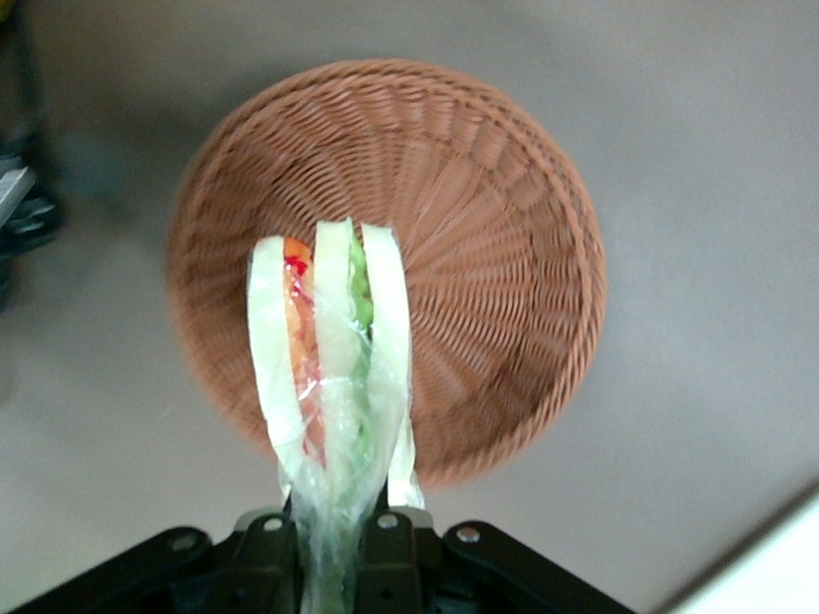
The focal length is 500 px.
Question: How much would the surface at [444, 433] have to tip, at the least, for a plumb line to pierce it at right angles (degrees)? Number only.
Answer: 54

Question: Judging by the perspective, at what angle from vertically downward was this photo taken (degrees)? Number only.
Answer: 16

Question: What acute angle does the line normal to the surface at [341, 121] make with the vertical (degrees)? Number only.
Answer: 54

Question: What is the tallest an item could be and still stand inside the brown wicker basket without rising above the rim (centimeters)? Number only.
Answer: 4.6

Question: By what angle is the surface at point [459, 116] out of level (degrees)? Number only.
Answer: 56

